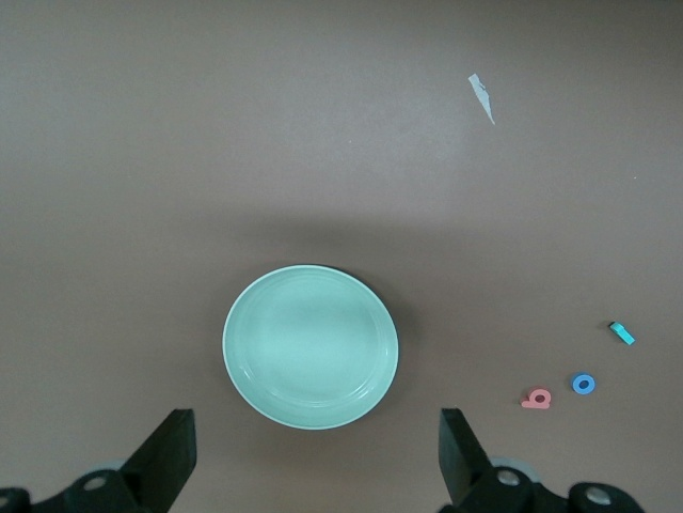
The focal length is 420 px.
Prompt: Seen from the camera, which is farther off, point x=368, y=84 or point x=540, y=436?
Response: point x=540, y=436

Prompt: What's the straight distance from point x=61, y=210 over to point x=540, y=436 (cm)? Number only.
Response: 62.5

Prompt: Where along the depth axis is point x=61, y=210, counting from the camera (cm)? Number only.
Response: 47.1

